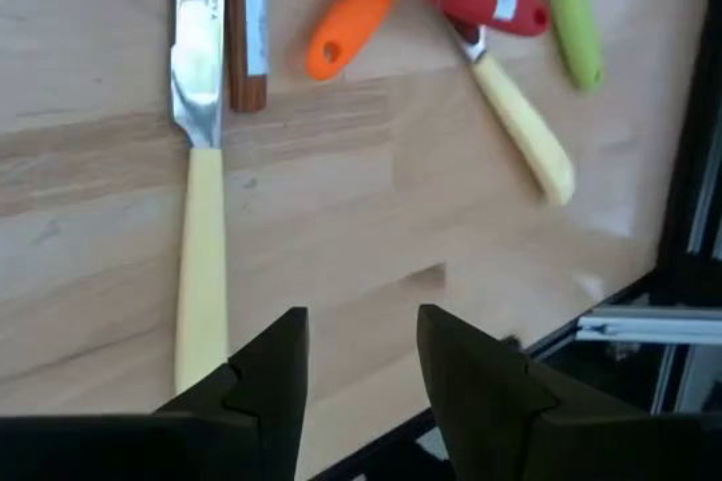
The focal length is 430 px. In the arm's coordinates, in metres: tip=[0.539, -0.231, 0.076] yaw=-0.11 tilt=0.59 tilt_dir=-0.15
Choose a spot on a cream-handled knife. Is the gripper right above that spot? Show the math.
Cream-handled knife: pixel (202, 227)
Where the gripper would land: (244, 242)
Error right in the image ≈ -0.015 m
Error up in the image ≈ 0.008 m
Image right, in the arm's axes = (cos(yaw), sin(yaw)) = (cos(-0.11), sin(-0.11)) = (0.994, -0.110)
Image up, in the arm's axes = (-sin(yaw), cos(yaw)) = (0.110, 0.994)
Move = error right * image right + error up * image up = -0.015 * (0.994, -0.110) + 0.008 * (0.110, 0.994) = (-0.014, 0.010) m
Target = tip + move = (0.539, -0.231) + (-0.014, 0.010) = (0.525, -0.221) m
Distance to move = sqrt((-0.014)^2 + 0.010^2) = 0.017 m
Lined up (within 0.02 m)? 0.017 < 0.02, so yes
